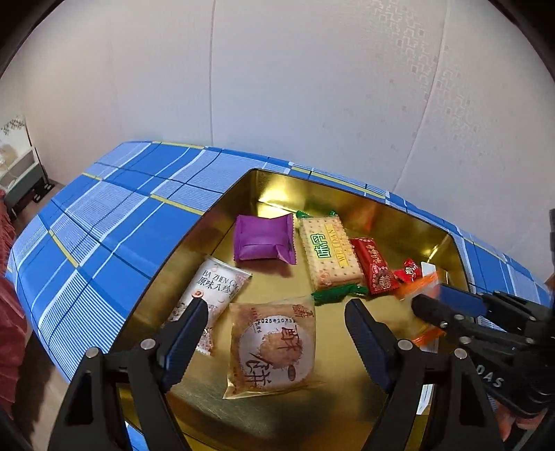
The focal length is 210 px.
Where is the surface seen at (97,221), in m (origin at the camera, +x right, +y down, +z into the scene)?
(-0.272, -0.031, 0.240)

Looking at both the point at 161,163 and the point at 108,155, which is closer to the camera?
the point at 161,163

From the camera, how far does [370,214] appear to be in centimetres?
24.0

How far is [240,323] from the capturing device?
155 mm

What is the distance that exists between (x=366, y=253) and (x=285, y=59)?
1.070 ft

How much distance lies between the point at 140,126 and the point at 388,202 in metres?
0.614

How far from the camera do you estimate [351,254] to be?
0.211 m

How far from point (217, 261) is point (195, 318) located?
11.5 cm

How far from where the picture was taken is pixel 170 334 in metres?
0.075

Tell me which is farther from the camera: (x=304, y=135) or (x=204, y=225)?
(x=304, y=135)

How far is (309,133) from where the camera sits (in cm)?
34.4

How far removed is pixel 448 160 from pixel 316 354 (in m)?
0.380

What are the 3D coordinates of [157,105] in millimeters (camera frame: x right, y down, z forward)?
(-285, -326, 377)

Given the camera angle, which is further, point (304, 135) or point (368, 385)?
point (304, 135)

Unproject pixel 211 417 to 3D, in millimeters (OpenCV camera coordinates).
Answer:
(-50, 135, 117)

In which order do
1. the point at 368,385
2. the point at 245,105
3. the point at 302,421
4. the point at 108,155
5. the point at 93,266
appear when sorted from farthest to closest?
the point at 108,155 > the point at 245,105 > the point at 93,266 > the point at 368,385 > the point at 302,421

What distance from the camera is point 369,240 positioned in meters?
0.231

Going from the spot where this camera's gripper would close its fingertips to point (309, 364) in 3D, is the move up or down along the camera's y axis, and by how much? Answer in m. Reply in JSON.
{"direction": "down", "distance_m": 0.052}

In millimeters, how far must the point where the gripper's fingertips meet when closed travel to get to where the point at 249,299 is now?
70

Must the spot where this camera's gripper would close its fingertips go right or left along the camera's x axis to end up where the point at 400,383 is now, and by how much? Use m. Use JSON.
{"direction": "right", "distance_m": 0.041}

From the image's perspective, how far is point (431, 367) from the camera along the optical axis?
0.055 meters

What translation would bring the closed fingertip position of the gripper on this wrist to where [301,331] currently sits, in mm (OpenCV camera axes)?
(20, 34, 23)

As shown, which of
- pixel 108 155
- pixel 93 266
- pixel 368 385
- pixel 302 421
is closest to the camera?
pixel 302 421

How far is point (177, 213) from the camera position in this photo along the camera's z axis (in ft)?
0.861

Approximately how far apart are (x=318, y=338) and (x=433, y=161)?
35.2cm

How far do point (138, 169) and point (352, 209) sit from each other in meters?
0.390

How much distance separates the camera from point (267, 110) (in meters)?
0.337
